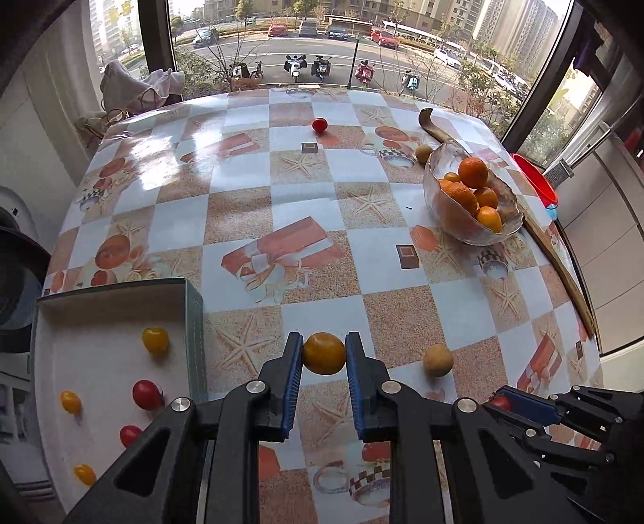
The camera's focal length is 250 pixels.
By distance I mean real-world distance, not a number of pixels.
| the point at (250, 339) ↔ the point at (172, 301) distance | 7.3 cm |
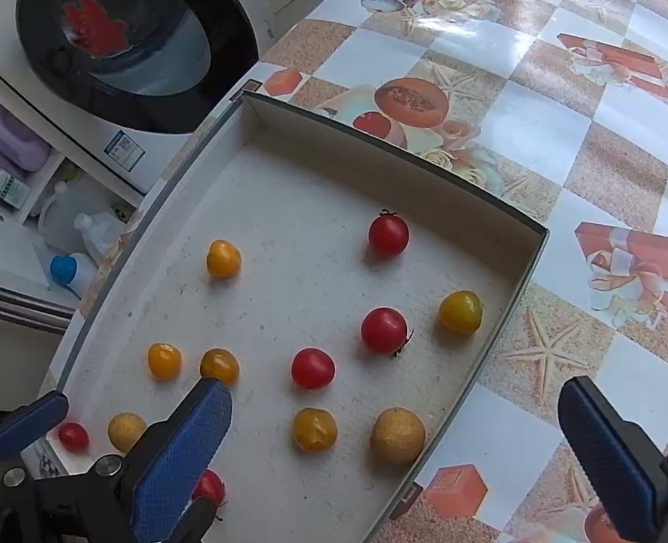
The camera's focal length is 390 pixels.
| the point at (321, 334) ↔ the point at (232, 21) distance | 46.5 cm |
